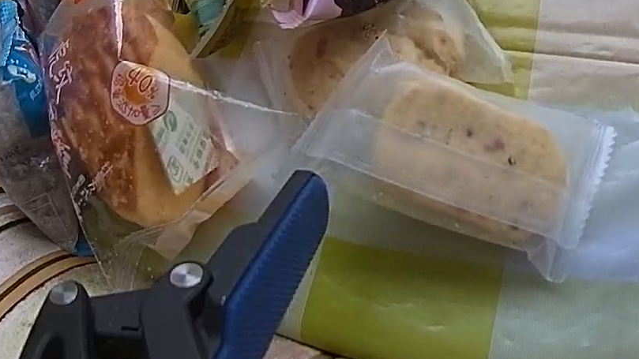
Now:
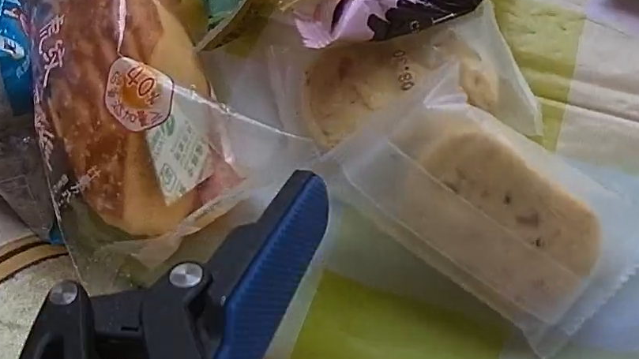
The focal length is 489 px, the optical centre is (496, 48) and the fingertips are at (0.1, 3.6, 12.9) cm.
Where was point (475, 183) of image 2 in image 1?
[436, 126]
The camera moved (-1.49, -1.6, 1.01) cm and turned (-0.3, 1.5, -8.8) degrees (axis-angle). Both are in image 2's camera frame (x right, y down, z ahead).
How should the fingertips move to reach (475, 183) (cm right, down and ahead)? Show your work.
In image 1: (436, 126)
Lens distortion: small
Without the rotation = (436, 126) rotated by (0.3, -1.5, 8.8) degrees = (412, 113)
Parallax in y = 113 - 183 = -70 px
Pixels from centre = 113 - 48 = 65 px
Depth = (focal length * move down - pixels from centre * move ahead) / parallax = (489 * (-1.6) - 65 * 1.01) / (-70) = (-782.4 - 65.65) / (-70) = -848.05 / (-70) = 12.1 cm
Right of the camera ~ -0.5 cm
Down from the camera ~ 3.5 cm
From the fingertips = (right, down, depth) - fingertips = (-0.5, 3.5, 12.1) - (0.1, 3.6, 12.9) = (-0.6, -0.1, -0.8) cm
Would the fingertips close on that exact spot? yes
